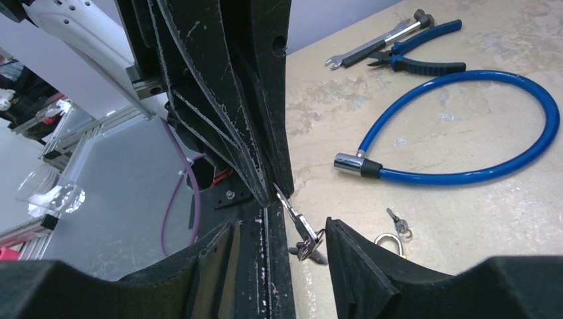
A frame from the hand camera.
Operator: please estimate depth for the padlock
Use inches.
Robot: Close to 12.6 in.
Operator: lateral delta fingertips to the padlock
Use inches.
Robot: About 4.4 in to the right, I think.
